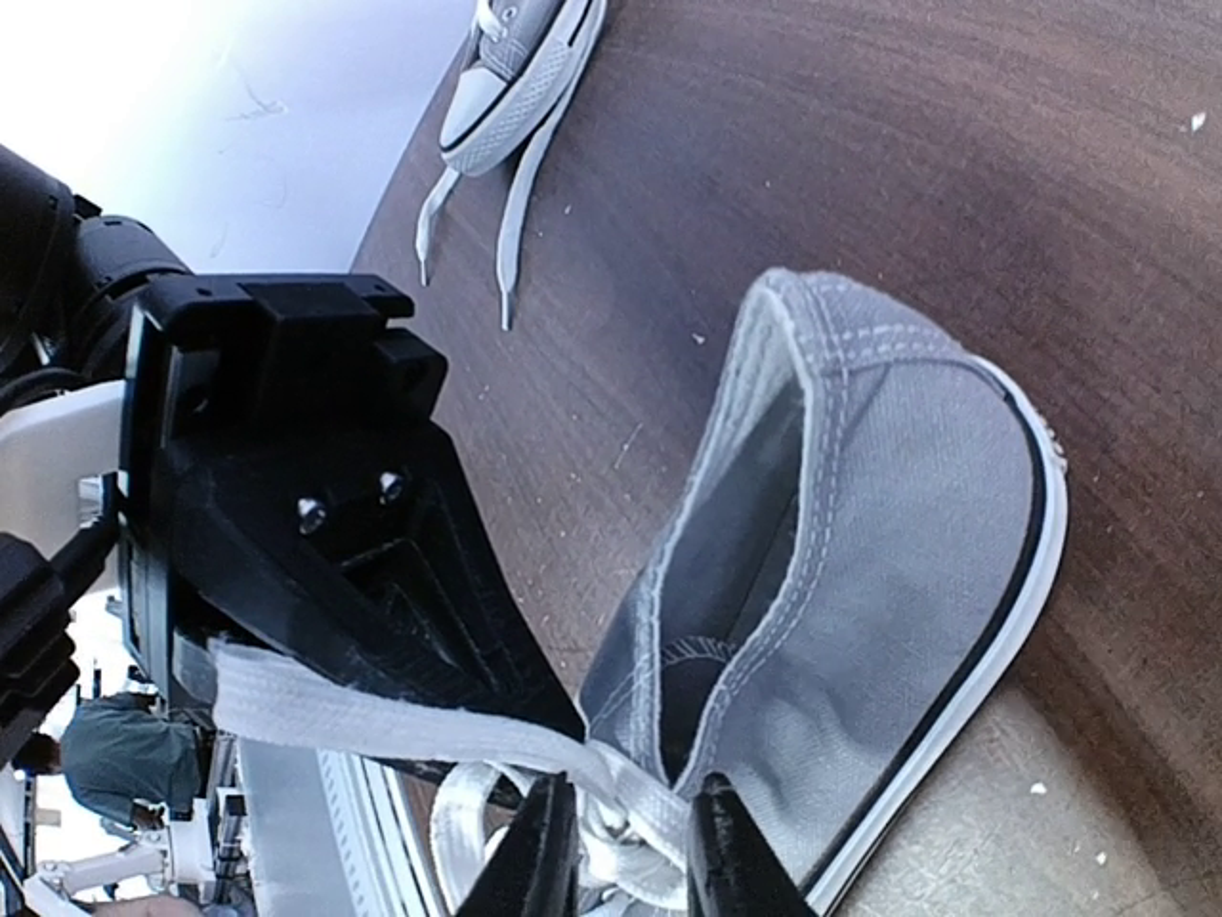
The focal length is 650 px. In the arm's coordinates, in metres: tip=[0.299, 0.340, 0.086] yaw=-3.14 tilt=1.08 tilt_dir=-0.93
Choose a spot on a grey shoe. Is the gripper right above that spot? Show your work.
Grey shoe: at (842, 587)
Spot straight below the gripper: (769, 775)
Offset right in the picture ≈ 0.024 m
Offset up in the picture ≈ 0.034 m
Picture right, in the arm's axes = (cos(yaw), sin(yaw)) = (cos(-3.14), sin(-3.14)) = (-1.000, -0.002)
Picture up, in the arm's axes = (-sin(yaw), cos(yaw)) = (0.002, -1.000)
Move = offset right * picture right + offset up * picture up = 0.024 * (-1.000, -0.002) + 0.034 * (0.002, -1.000) = (-0.024, -0.034) m
New position = tip + move = (0.299, 0.340) + (-0.024, -0.034) = (0.275, 0.306) m
Distance to move = sqrt((-0.024)^2 + (-0.034)^2) = 0.042 m
Lined up (within 0.02 m)? 0.042 >= 0.02, so no
